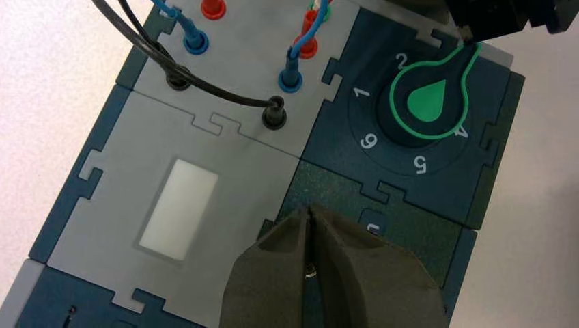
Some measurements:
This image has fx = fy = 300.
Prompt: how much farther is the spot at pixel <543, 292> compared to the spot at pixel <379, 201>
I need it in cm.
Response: The spot at pixel <543, 292> is farther by 8.9 centimeters.

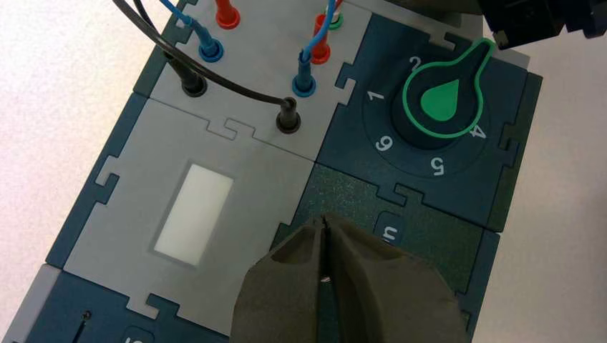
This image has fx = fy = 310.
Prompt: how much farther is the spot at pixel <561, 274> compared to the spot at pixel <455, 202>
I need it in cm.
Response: The spot at pixel <561, 274> is farther by 8.2 centimeters.

